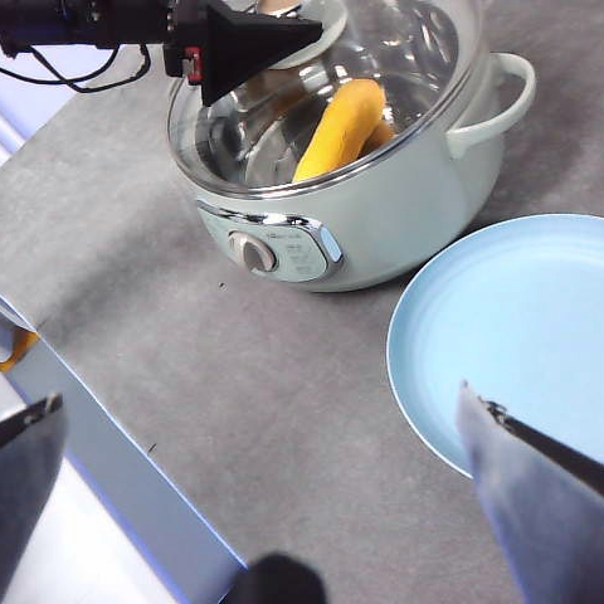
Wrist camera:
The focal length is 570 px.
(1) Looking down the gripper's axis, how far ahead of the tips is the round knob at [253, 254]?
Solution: 27.9 centimetres
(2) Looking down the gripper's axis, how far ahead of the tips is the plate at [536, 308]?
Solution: 24.3 centimetres
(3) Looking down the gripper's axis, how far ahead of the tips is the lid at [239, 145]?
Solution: 38.7 centimetres
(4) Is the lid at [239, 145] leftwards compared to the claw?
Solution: yes
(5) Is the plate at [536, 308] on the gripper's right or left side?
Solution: right
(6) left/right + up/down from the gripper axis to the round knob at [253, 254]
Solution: left: 1.0 centimetres; down: 4.5 centimetres
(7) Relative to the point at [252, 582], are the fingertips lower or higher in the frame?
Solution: higher
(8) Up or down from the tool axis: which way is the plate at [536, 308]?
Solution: down
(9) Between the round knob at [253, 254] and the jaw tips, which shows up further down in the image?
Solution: the jaw tips
